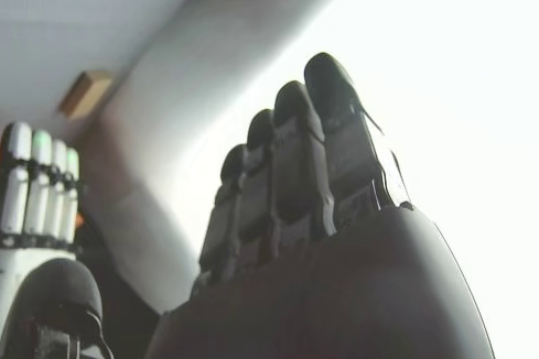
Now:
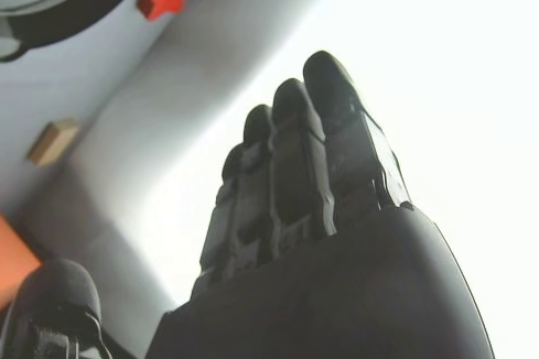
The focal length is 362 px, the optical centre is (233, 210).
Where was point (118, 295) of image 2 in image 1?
[146, 255]
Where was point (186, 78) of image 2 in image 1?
[228, 28]
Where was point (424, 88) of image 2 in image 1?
[497, 46]
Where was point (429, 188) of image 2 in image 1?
[489, 162]
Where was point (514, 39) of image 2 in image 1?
out of view
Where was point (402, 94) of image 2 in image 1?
[471, 52]
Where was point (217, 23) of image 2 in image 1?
out of view
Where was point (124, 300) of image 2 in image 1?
[152, 260]
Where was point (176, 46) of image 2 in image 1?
out of view
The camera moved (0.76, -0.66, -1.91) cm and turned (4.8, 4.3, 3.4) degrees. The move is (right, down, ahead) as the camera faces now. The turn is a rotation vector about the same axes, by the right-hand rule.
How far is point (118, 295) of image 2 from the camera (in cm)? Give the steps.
Match in image 1: (146, 255)
Lens distortion: small
Corrected for the turn = (146, 255) rotated by (-4.8, -4.3, -3.4) degrees = (119, 294)
Shift in x = 119 - 118 = 1 px, too small to triangulate
Depth by eye ≈ 55.5 cm
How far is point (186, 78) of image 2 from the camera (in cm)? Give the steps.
Match in image 1: (228, 28)
Lens distortion: small
Corrected for the turn = (228, 28) rotated by (-4.8, -4.3, -3.4) degrees = (192, 65)
Shift in y = 65 - 78 = -13 px
Pixels from centre = 65 - 210 = -145 px
Depth = (focal length × move down - pixels from centre × move ahead) / shift = (362 × (-0.66) - (-145) × (-1.91)) / (-13) = (-238.92 - 276.95) / (-13) = -515.87 / (-13) = 39.7 cm
